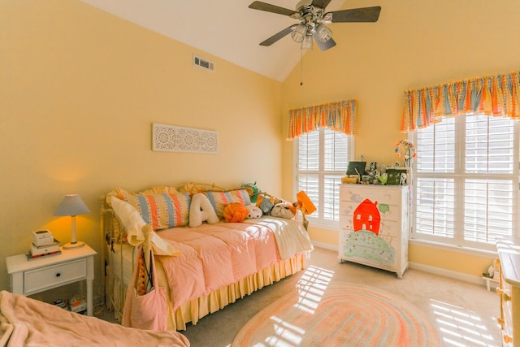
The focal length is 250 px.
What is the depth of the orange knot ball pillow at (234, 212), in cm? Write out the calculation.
Endpoints: (223, 212), (248, 212)
True size ≈ 30.0 cm
Size in pixels = 248 - 223 = 25 px
Depth = focal length · true size / size in pixels = 250 · 30.0 / 25 = 300.0 cm
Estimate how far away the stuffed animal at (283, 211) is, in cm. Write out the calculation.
Endpoints: (271, 209), (296, 213)
True size ≈ 32.0 cm
Size in pixels = √((296 - 271)² + (213 - 209)²) = 25 px
Depth = focal length · true size / size in pixels = 250 · 32.0 / 25 = 320.0 cm
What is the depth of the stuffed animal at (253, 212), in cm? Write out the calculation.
Endpoints: (247, 212), (262, 212)
True size ≈ 19.1 cm
Size in pixels = 262 - 247 = 15 px
Depth = focal length · true size / size in pixels = 250 · 19.1 / 15 = 318.3 cm
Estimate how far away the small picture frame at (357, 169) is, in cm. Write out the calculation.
Endpoints: (345, 172), (366, 172)
True size ≈ 28.4 cm
Size in pixels = 366 - 345 = 21 px
Depth = focal length · true size / size in pixels = 250 · 28.4 / 21 = 338.1 cm
